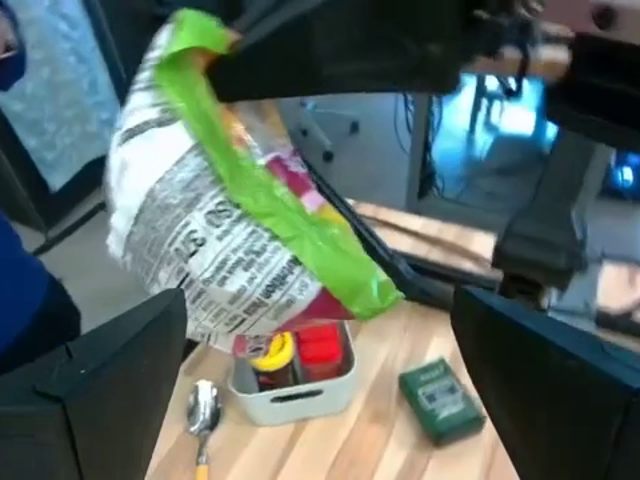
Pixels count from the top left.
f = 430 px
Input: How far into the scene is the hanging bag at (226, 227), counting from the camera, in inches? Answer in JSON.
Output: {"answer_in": 4.6}
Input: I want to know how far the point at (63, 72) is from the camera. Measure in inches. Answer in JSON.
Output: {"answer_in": 84.3}
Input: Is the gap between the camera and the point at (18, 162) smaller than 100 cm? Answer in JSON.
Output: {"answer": false}
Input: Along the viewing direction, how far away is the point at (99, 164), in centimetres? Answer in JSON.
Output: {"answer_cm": 246.8}
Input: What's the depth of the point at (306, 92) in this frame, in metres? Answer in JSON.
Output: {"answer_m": 0.142}
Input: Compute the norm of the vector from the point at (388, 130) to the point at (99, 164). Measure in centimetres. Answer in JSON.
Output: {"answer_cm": 178.6}
